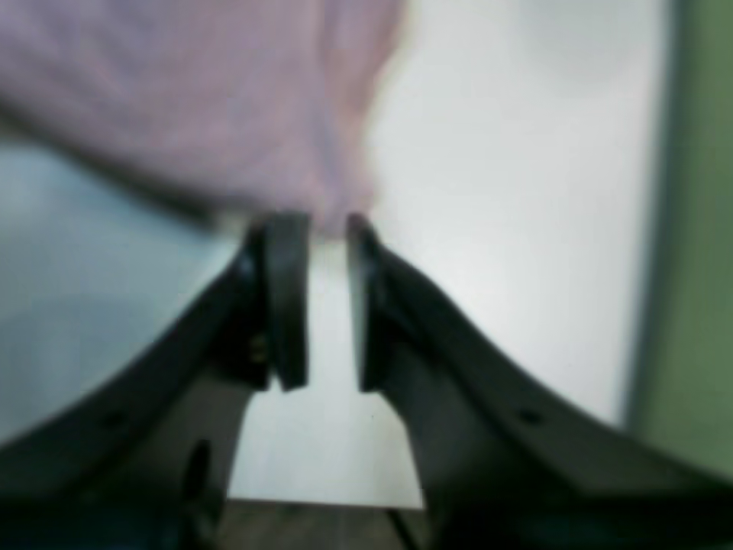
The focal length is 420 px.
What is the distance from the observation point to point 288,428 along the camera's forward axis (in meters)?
0.180

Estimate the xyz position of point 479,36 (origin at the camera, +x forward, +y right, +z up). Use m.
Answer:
(0.196, 0.051, 0.109)

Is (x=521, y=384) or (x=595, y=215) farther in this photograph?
(x=595, y=215)

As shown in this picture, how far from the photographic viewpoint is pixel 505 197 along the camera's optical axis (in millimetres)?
202

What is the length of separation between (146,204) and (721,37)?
29.5 centimetres

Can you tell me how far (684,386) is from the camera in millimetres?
229

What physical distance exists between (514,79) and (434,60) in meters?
0.040

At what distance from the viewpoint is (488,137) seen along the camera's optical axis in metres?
0.199

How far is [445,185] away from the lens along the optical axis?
0.636ft

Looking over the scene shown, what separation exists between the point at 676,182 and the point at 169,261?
24.7 centimetres

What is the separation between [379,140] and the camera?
18.4 cm

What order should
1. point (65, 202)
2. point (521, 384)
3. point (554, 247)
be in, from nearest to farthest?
point (521, 384)
point (65, 202)
point (554, 247)

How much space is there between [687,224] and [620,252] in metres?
0.041

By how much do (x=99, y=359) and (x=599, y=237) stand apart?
0.234 m

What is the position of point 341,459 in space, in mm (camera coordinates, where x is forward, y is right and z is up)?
(187, -12, -83)

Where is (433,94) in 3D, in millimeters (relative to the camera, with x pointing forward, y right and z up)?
(191, 29, 81)

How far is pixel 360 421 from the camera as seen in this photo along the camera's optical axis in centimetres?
18.8

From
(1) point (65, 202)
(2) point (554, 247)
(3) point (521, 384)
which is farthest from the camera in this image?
(2) point (554, 247)

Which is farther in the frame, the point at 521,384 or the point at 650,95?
the point at 650,95

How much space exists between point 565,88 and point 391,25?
90mm

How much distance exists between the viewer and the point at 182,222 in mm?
163

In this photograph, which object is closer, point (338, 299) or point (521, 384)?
point (521, 384)

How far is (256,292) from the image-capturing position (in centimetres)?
9.3
